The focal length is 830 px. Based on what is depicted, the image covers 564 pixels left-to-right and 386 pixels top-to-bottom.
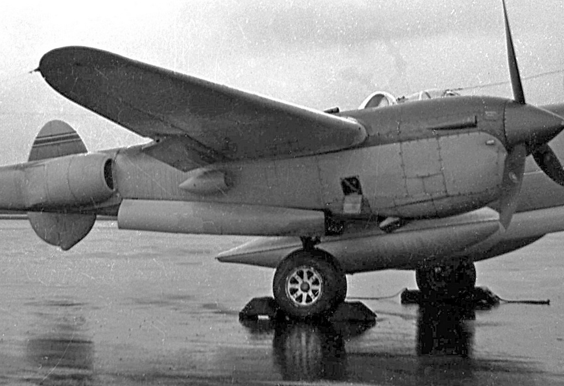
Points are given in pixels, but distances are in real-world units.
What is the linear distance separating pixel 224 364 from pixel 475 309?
208 inches

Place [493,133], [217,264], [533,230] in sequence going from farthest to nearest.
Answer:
[217,264], [533,230], [493,133]

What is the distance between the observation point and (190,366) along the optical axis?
7.28 metres

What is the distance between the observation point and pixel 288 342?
859cm

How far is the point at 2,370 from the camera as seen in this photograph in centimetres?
720

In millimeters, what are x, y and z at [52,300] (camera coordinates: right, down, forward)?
(-3657, 1706, 13139)

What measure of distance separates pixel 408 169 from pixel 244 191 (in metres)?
2.10

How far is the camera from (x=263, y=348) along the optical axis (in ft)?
27.3

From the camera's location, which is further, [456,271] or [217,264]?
[217,264]

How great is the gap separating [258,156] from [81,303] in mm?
4359

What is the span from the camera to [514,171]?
9648 mm

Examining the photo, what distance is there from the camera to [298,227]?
10.1 m

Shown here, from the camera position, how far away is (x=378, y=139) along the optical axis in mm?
9592

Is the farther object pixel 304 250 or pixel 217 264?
pixel 217 264

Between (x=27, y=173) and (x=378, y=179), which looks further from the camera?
(x=27, y=173)

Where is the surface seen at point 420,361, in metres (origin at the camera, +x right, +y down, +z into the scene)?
(1.26, 1.53, 7.59)

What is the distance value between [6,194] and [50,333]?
3609 millimetres

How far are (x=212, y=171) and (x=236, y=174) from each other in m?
0.30

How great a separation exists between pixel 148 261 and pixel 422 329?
14381 millimetres

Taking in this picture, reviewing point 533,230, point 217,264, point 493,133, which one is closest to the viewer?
point 493,133

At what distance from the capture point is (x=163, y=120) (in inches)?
379

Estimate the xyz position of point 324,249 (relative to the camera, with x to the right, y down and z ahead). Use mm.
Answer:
(554, 737, 10836)

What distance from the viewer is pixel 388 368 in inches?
285
